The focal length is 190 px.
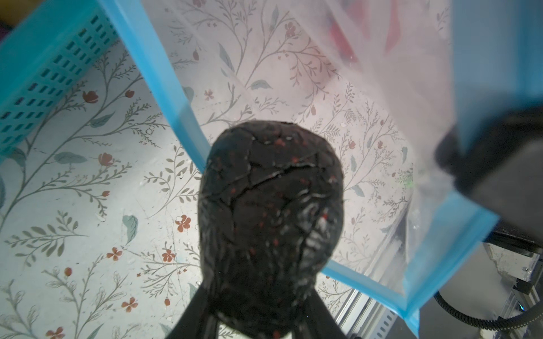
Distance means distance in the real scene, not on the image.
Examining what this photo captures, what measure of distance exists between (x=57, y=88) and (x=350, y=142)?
1.038 feet

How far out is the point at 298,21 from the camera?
0.226 meters

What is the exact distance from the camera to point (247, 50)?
8.41 inches

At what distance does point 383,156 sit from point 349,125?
0.085 meters

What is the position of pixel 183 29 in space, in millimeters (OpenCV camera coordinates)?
(-72, -130, 191)

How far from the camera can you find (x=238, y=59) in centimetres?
21.2

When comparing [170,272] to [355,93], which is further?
[355,93]

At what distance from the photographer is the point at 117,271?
0.192m

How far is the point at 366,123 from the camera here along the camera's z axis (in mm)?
283

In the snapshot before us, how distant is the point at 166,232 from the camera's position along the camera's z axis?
0.204m

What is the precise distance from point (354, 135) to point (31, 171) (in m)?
0.360

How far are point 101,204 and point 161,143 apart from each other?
0.078 m

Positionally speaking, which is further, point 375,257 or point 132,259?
point 375,257

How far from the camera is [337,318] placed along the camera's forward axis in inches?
11.81

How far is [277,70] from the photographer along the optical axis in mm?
228

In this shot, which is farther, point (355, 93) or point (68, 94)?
point (355, 93)

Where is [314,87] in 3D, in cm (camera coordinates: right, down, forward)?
(7.8, -9.8, 24.7)
